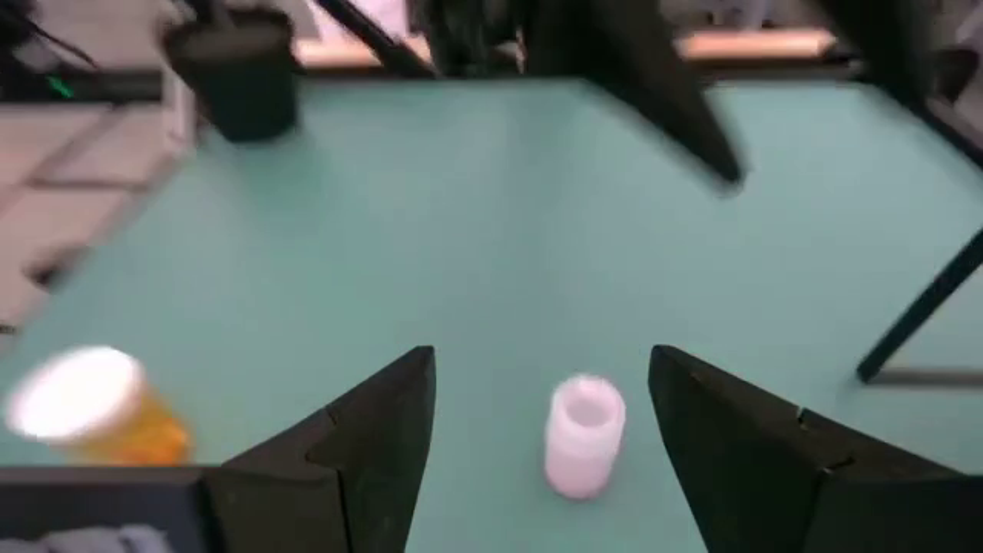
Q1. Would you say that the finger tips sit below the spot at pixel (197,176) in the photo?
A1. yes

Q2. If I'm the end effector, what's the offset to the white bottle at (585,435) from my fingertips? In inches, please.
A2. 1.1 inches to the right, 2.9 inches down and 2.8 inches forward

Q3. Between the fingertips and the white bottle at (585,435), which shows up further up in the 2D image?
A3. the fingertips

